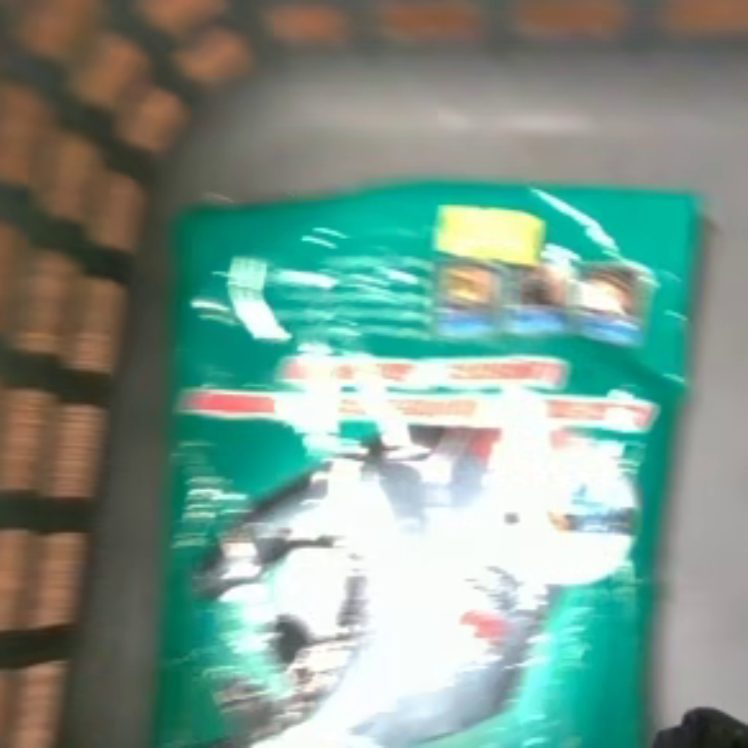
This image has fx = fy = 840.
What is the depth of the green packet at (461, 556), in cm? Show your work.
Physical span ≈ 13.0 cm
Edges: (169, 538), (654, 569)
Span in pixels = √((654 - 169)² + (569 - 538)²) = 486 px
Depth = focal length × physical span / span in pixels = 840 × 13.0 / 486 = 22.5 cm
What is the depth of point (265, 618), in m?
0.232
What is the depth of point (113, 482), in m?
0.245
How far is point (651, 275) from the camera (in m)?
0.214
